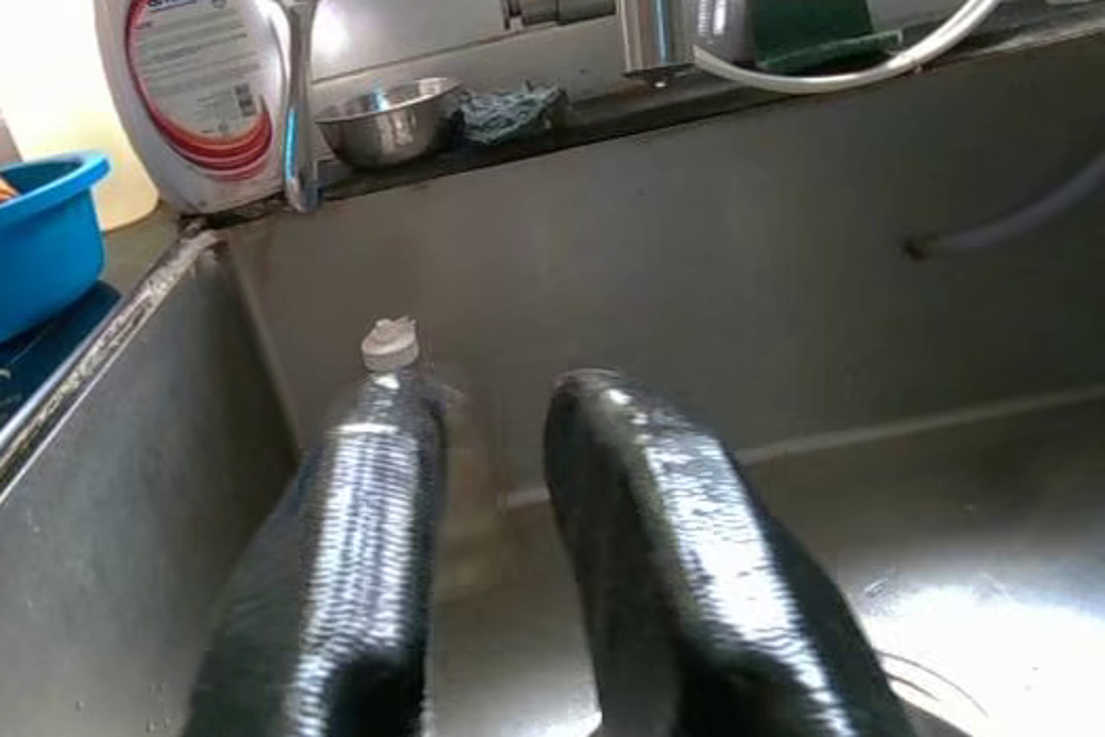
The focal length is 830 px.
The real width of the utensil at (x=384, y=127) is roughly 7.1cm.
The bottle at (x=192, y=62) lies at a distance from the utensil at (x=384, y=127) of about 10.5cm.
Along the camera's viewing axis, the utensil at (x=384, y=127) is 44.8cm out.
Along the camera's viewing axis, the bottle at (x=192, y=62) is 43.4cm out.
